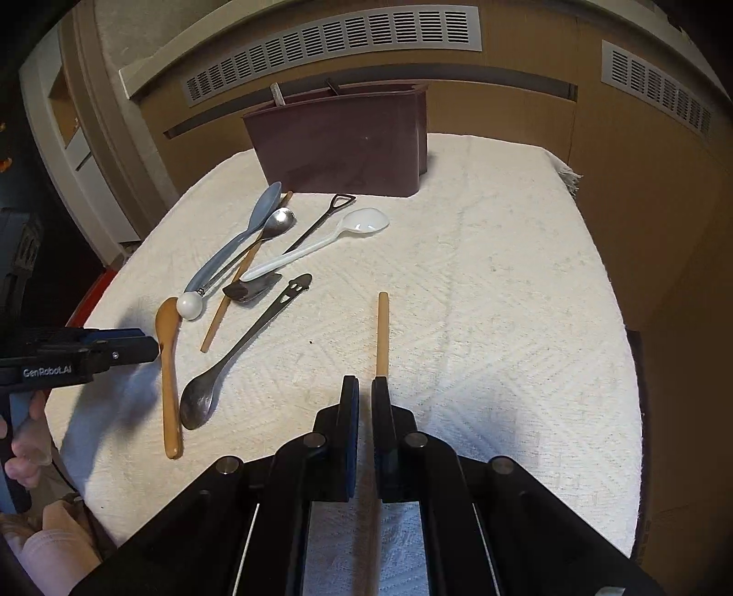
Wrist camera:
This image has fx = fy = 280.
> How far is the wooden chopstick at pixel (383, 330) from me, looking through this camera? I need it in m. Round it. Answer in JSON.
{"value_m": 0.16}
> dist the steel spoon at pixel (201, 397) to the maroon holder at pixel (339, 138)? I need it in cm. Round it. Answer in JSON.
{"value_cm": 24}
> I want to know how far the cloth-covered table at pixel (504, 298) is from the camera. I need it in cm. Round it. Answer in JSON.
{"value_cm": 16}
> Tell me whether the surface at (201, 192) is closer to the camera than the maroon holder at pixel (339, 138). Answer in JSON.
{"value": false}
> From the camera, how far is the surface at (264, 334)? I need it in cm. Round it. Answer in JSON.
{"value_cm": 18}
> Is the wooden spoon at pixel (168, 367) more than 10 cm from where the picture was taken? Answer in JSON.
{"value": true}
